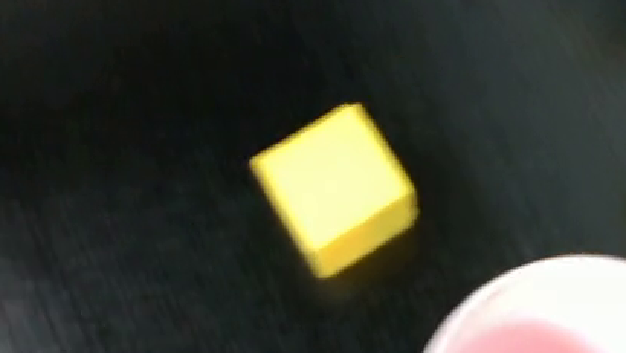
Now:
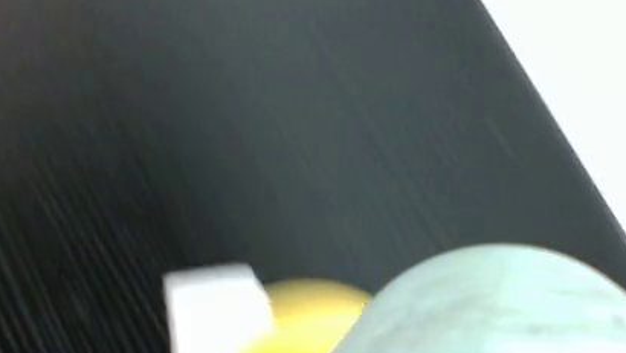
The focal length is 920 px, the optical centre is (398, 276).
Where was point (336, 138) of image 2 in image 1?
out of view
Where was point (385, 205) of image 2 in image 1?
out of view
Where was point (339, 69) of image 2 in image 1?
out of view
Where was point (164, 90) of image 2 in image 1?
out of view
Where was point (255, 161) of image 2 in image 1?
out of view
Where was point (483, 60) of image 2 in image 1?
out of view
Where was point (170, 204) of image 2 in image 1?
out of view
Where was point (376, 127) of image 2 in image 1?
out of view
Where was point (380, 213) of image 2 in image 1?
out of view
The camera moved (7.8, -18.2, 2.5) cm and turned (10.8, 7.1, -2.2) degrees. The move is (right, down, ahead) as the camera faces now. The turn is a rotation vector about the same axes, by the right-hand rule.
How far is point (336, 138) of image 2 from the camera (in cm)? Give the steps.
Same point in image 1: out of view, so can't triangulate
Estimated depth ≈ 40.8 cm
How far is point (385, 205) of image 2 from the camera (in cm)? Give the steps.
Same point in image 1: out of view, so can't triangulate
Estimated depth ≈ 39.7 cm
